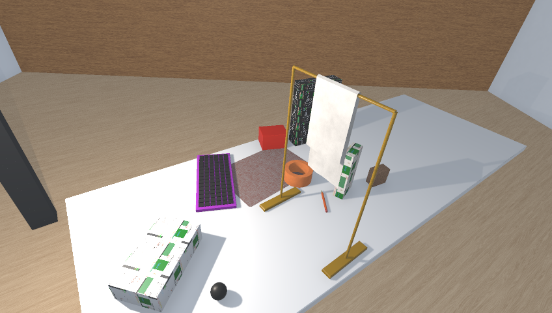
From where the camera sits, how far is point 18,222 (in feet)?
5.601

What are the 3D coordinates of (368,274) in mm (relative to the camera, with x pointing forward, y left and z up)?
(1573, -518, -656)

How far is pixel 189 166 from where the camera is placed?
109.1cm

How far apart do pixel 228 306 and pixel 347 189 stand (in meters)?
0.551

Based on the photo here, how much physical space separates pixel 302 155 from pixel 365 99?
64.7 centimetres

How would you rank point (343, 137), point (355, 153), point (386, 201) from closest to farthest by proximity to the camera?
1. point (343, 137)
2. point (355, 153)
3. point (386, 201)

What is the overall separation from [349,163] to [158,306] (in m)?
0.651

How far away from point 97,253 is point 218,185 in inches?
15.57

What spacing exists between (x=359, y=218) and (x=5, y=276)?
1.810 metres

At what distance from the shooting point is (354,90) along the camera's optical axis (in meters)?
0.582

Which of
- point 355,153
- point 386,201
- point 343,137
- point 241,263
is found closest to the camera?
point 343,137

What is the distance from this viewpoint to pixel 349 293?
58.13 inches

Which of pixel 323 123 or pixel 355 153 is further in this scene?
pixel 355 153

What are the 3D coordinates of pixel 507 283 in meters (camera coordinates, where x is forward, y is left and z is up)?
(1.577, -1.296, -0.713)

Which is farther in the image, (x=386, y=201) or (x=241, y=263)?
(x=386, y=201)

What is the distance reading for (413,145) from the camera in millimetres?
1326

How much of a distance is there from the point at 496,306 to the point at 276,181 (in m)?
1.399

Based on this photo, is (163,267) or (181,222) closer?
(163,267)

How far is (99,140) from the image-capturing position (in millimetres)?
2464

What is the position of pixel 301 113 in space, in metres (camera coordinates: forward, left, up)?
(1.165, -0.106, 0.176)

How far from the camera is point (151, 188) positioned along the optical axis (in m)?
0.979

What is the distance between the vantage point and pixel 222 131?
2717 millimetres

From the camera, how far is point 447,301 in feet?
4.830
